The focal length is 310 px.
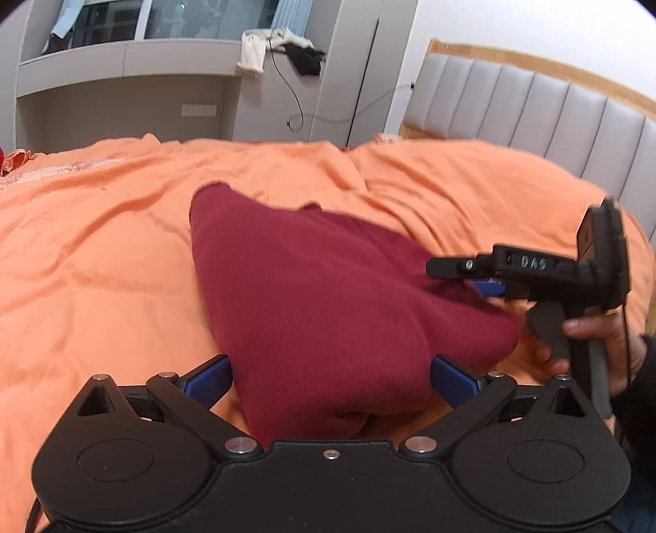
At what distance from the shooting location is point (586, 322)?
187mm

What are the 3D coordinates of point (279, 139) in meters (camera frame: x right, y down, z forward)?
(-0.335, -0.863, 1.706)

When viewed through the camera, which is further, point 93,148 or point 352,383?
point 93,148

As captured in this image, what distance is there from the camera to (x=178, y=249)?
280mm

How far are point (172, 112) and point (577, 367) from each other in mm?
2403

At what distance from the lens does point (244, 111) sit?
59.48 inches

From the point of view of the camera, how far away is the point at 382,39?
60.35 inches

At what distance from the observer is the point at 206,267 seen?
195 mm

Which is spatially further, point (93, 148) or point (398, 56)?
point (398, 56)

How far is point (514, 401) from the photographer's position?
0.080 metres

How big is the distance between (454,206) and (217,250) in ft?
1.330

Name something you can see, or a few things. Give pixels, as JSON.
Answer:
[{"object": "maroon garment", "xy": [328, 312]}]

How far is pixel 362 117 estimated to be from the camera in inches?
72.85

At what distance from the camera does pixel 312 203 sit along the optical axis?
0.345 metres

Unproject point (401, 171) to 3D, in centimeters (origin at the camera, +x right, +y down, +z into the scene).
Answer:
(13.6, -22.4, 58.4)

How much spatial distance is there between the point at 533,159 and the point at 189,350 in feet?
2.416

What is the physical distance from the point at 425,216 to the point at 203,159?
1.326 ft

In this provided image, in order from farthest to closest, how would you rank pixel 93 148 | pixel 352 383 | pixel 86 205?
1. pixel 93 148
2. pixel 86 205
3. pixel 352 383
